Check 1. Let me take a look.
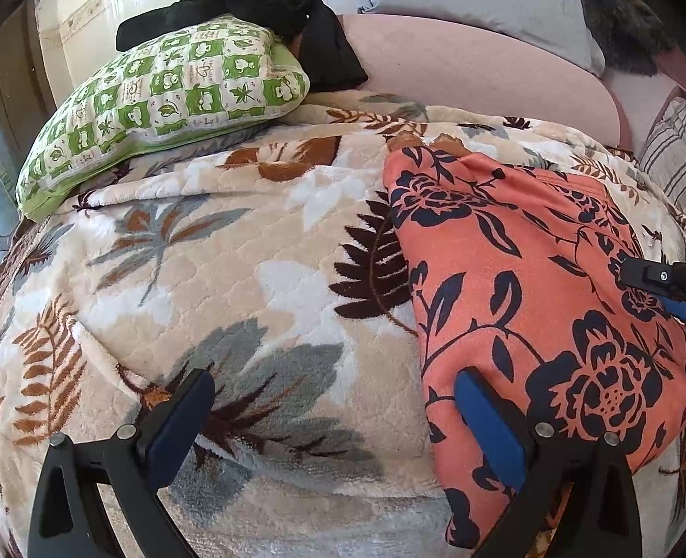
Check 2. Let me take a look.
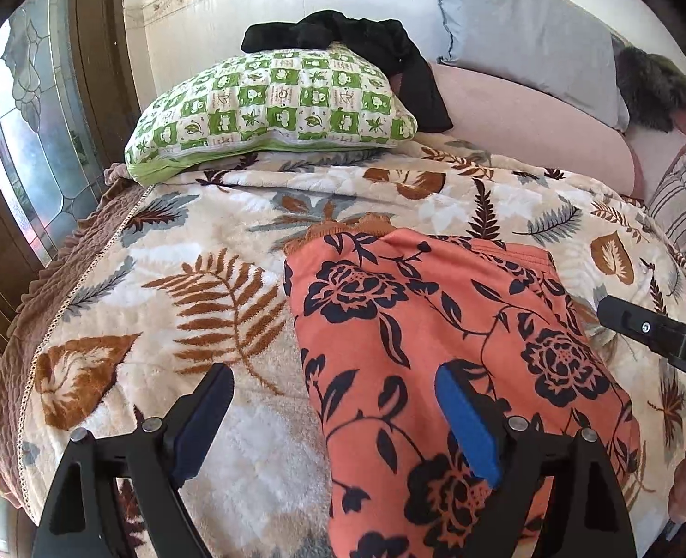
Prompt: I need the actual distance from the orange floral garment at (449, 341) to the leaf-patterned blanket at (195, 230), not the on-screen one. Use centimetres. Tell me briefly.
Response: The distance is about 31.5 cm.

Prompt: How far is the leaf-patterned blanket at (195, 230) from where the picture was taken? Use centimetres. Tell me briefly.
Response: About 32.2 cm from the camera.

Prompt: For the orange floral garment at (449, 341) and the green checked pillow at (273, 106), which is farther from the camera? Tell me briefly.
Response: The green checked pillow, it's more distant.

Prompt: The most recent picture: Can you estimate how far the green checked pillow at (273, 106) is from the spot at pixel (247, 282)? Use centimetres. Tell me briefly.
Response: Looks like 28.0 cm.

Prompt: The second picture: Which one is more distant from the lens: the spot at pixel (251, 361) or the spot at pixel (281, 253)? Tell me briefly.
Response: The spot at pixel (281, 253) is further.

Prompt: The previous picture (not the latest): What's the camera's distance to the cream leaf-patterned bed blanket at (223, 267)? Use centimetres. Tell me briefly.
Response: About 18.7 cm from the camera.

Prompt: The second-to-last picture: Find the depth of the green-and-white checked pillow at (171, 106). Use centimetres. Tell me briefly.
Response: About 24.6 cm from the camera.

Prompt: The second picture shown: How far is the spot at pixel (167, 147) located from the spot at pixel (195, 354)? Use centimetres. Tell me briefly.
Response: Best guess: 34.8 cm.

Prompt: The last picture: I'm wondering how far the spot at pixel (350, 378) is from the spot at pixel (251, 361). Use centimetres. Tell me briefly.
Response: That's roughly 9.4 cm.

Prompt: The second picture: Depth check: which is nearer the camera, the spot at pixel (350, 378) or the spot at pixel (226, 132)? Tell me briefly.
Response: Going with the spot at pixel (350, 378).

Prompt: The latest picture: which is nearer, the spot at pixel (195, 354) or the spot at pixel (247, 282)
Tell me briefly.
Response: Going with the spot at pixel (195, 354).

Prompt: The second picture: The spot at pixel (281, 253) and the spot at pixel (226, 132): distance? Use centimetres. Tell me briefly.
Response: Approximately 23.9 cm.

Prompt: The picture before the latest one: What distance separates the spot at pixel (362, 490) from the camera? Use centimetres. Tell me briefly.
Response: It's about 9.1 cm away.

